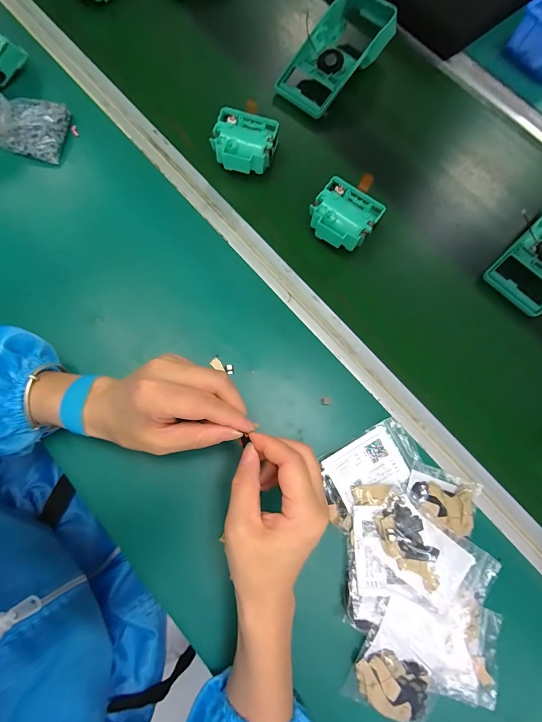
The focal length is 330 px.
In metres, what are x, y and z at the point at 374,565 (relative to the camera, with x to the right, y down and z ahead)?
(0.097, 0.199, 0.319)

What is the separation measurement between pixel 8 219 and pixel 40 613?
474 mm

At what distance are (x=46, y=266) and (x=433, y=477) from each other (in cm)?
57.7

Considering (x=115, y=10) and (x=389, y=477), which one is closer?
(x=389, y=477)

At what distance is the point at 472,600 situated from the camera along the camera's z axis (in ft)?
1.018

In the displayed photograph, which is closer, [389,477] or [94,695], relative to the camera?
[94,695]

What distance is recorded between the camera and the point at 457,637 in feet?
1.007

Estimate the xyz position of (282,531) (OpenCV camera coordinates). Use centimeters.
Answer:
(0.7, 11.9, 22.4)

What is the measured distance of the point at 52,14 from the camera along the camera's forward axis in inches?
19.91

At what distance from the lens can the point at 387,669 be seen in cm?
29.6

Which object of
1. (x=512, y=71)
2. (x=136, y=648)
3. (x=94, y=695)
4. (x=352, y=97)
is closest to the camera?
(x=94, y=695)

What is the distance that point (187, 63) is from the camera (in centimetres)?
63.4

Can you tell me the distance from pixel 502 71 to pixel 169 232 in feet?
1.835

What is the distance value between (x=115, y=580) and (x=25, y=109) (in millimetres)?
574

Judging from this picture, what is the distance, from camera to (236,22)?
60.1 cm

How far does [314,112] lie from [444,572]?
1.855ft

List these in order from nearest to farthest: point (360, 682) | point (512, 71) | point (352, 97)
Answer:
point (360, 682)
point (352, 97)
point (512, 71)

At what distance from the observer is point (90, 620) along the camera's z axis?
248mm

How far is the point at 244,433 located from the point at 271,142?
35.1cm

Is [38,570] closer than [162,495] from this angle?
Yes

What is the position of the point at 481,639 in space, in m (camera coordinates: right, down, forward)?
(0.199, 0.269, 0.321)

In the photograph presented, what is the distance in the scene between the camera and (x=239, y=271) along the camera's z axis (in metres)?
0.411

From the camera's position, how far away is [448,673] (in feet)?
0.988
